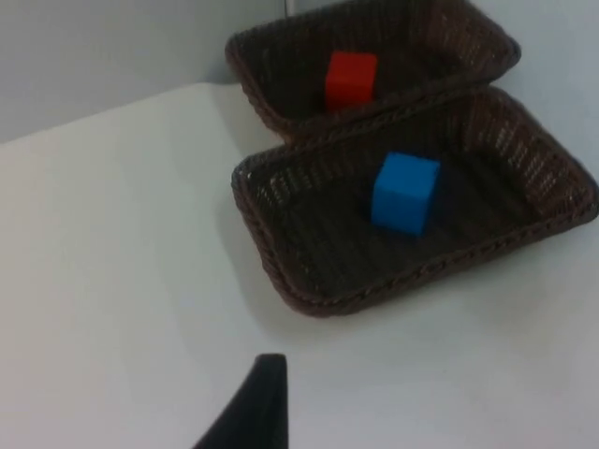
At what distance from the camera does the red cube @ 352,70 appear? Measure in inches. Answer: 24.1 inches
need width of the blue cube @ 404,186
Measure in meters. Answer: 0.050 meters
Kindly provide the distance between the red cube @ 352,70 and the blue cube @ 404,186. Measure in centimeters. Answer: 17.2 centimeters
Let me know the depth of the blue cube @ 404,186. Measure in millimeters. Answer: 509 millimeters
